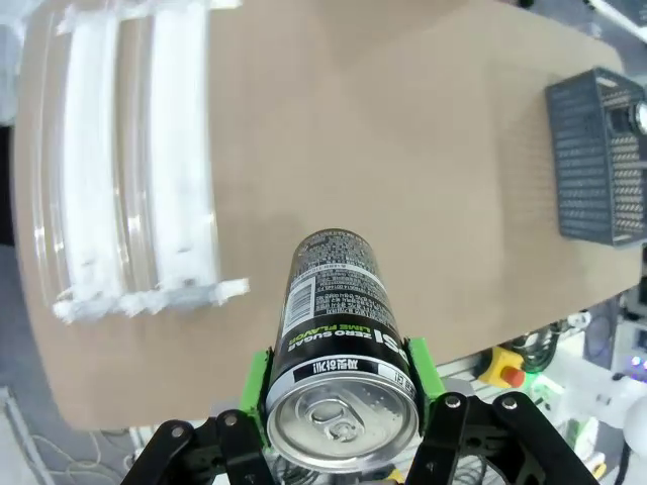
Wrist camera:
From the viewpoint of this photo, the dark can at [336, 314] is 12.8 centimetres away.
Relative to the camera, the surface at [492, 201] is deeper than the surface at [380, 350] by 39.7 centimetres.
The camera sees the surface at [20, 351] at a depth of 107.9 centimetres.
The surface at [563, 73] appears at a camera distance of 53.8 centimetres.
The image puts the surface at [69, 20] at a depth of 32.7 centimetres.
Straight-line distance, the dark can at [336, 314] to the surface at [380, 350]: 2.2 centimetres.
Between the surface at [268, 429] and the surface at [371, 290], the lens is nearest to the surface at [268, 429].
